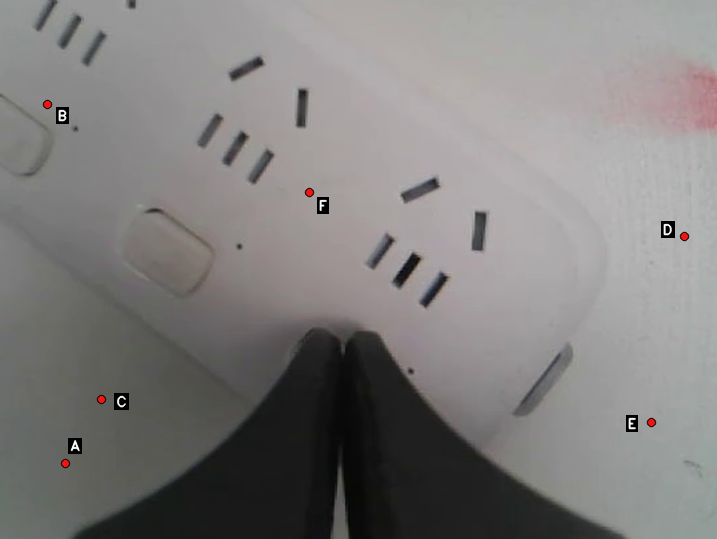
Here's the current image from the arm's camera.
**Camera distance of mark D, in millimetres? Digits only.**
138

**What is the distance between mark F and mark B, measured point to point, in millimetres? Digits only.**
58

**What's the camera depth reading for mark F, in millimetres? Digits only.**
127

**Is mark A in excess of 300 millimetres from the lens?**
No

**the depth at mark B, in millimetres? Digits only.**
133

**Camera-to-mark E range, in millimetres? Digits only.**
145

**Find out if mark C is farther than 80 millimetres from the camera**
Yes

